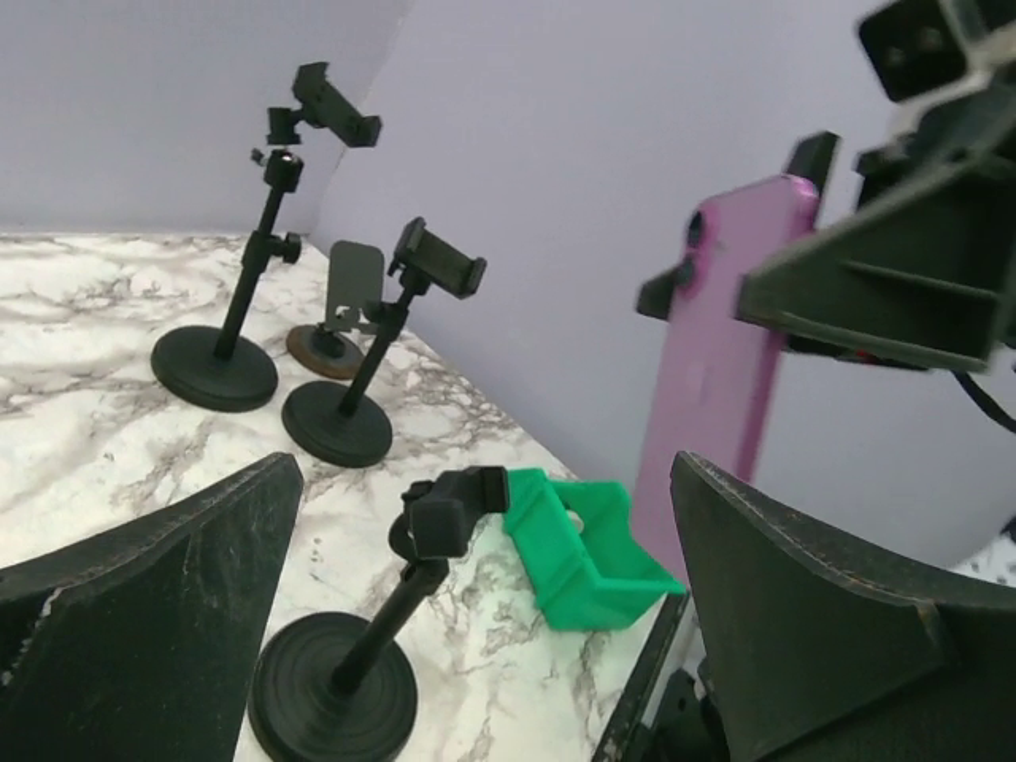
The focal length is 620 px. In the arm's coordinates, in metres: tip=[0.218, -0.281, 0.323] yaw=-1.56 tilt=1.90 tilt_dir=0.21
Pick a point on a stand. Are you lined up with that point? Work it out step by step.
Stand: pixel (334, 689)
Going straight down, the gripper lands: below the picture
Error right in the picture ≈ 0.046 m
Error up in the picture ≈ 0.141 m
Picture right, in the arm's axes = (cos(yaw), sin(yaw)) = (cos(-1.56), sin(-1.56)) = (0.011, -1.000)
Picture up, in the arm's axes = (-sin(yaw), cos(yaw)) = (1.000, 0.011)
Move = error right · picture right + error up · picture up = 0.046 · (0.011, -1.000) + 0.141 · (1.000, 0.011) = (0.142, -0.044) m
Goal = tip + move = (0.218, -0.281) + (0.142, -0.044) = (0.360, -0.325) m
Length of the move = √(0.142² + (-0.044)²) = 0.149 m
Lined up (within 0.02 m)? 0.149 ≥ 0.02, so no
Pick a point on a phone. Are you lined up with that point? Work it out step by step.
Phone: pixel (718, 364)
Going straight down, the gripper lands: below the picture
Error right in the picture ≈ 0.076 m
Error up in the picture ≈ 0.079 m
Picture right, in the arm's axes = (cos(yaw), sin(yaw)) = (cos(-1.56), sin(-1.56)) = (0.011, -1.000)
Picture up, in the arm's axes = (-sin(yaw), cos(yaw)) = (1.000, 0.011)
Move = error right · picture right + error up · picture up = 0.076 · (0.011, -1.000) + 0.079 · (1.000, 0.011) = (0.080, -0.075) m
Goal = tip + move = (0.218, -0.281) + (0.080, -0.075) = (0.298, -0.356) m
Length of the move = √(0.080² + (-0.075)²) = 0.110 m
Lined up (within 0.02 m)? 0.110 ≥ 0.02, so no
